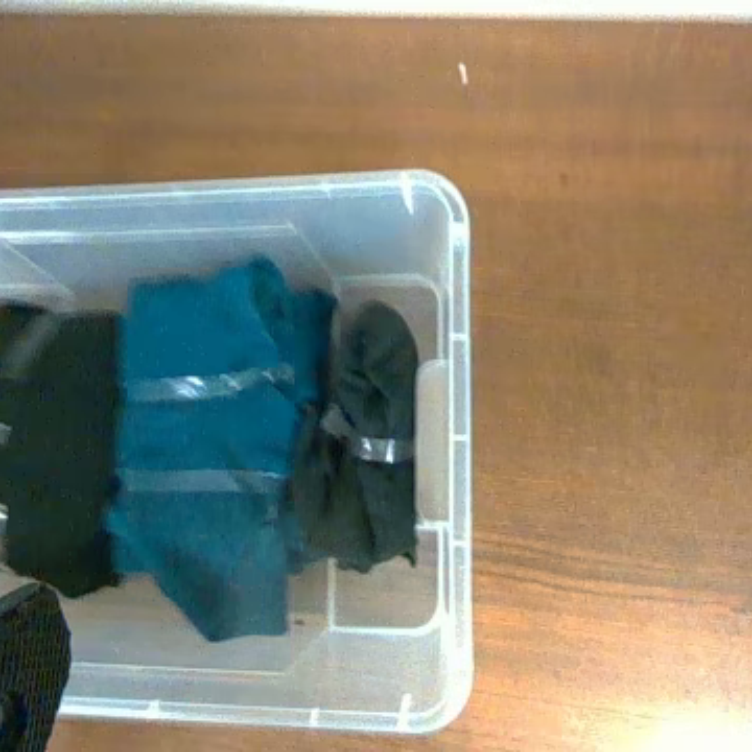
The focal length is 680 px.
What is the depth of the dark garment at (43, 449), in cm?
44.3
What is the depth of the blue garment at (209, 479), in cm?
41.0
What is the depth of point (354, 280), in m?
0.49
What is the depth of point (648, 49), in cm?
50.1
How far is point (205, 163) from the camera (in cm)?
52.6
